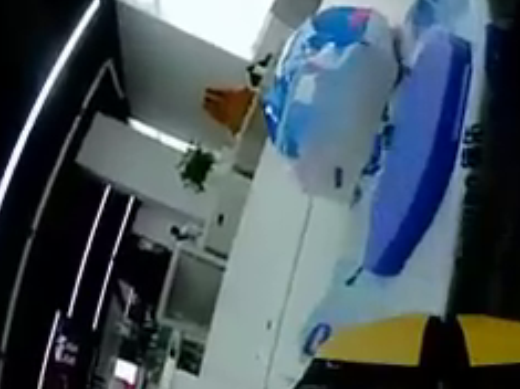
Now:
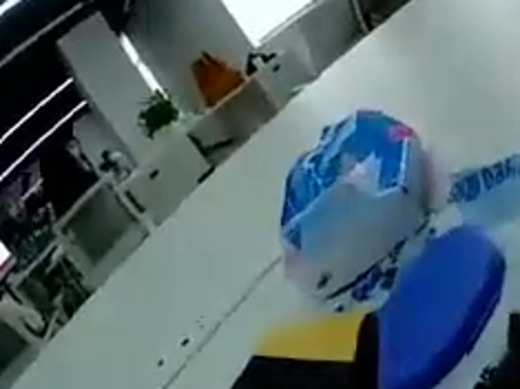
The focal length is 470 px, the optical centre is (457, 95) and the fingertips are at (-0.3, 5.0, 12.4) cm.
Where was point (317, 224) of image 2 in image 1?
[307, 126]
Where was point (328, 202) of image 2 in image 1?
[304, 96]
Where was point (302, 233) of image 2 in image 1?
[295, 141]
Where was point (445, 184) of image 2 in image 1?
[407, 26]
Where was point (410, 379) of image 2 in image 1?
[402, 223]
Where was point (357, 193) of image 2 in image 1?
[325, 72]
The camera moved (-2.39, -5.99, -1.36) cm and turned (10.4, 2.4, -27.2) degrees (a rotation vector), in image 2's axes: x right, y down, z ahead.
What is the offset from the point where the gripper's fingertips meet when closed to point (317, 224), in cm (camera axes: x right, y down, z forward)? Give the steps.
In image 1: (307, 126)
Lens distortion: too large to triangulate
Depth ≈ 26.8 cm
Right of the camera ≈ -8.4 cm
Down from the camera ≈ 7.8 cm
From the fingertips = (right, down, depth) - fingertips = (-8.4, 7.8, 26.8) - (-0.3, 5.0, 12.4) = (-8.1, 2.8, 14.4) cm
Between the fingers? no
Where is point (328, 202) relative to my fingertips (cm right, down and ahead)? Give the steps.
In image 1: (304, 96)
Lens distortion: small
Corrected for the turn = (304, 96) rotated by (-10.4, -2.4, 27.2) degrees = (279, 103)
Parallax in y = 103 - 202 = -99 px
Pixels from centre = 103 - 95 = 8 px
Depth = (focal length × move down - pixels from centre × move ahead) / parallax = (470 × (-5.99) - 8 × (-1.36)) / (-99) = (-2815.3 - (-10.88)) / (-99) = -2804.42 / (-99) = 28.3 cm
Right of the camera ≈ -8.1 cm
Down from the camera ≈ 6.8 cm
From the fingertips = (right, down, depth) - fingertips = (-8.1, 6.8, 28.3) - (-0.3, 5.0, 12.4) = (-7.8, 1.8, 15.9) cm
Between the fingers? no
